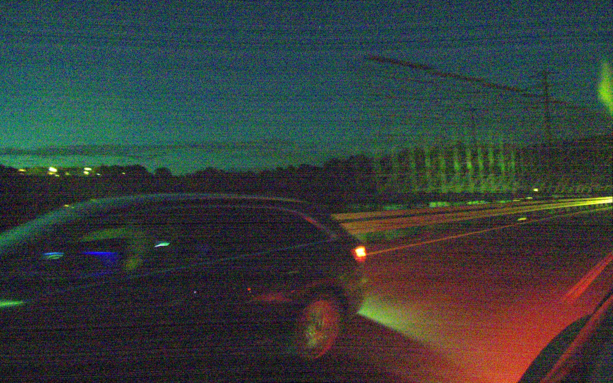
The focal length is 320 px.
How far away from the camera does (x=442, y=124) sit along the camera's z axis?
1472 inches

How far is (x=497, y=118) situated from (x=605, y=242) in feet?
153

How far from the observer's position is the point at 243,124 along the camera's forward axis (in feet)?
8.38

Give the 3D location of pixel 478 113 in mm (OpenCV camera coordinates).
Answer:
(22947, -9278, 41274)

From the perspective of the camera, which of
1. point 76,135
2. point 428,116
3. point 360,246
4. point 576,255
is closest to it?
point 76,135

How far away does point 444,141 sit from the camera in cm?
3995

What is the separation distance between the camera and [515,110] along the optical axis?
51.5 meters

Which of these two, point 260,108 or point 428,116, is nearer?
point 260,108

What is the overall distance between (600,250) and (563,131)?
2291 inches

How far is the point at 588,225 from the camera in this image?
1326 cm

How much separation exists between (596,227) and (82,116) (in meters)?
17.3

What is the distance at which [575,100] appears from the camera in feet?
180

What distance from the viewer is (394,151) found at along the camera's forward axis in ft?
110

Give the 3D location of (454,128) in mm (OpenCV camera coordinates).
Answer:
(20811, -7878, 43476)

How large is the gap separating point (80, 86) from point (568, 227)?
16220 mm

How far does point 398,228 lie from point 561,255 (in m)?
3.91

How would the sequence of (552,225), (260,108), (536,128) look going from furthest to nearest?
(536,128), (552,225), (260,108)

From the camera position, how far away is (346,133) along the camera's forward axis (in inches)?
1435

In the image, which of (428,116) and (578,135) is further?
(578,135)

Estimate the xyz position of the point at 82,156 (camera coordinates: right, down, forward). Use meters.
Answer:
(-3.29, -0.45, 4.74)

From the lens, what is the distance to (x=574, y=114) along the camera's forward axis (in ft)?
180

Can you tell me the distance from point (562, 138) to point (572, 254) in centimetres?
6223

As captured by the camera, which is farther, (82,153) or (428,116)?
(428,116)
